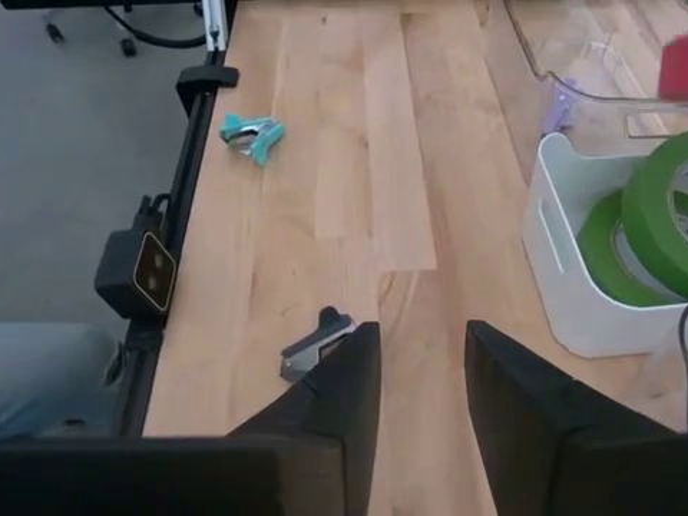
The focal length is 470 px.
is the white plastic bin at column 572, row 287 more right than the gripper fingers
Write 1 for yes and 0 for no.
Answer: 1
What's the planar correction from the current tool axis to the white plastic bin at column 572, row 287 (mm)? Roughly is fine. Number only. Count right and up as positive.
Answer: 103, -56
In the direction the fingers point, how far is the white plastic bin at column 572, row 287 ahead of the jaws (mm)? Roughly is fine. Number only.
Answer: 159
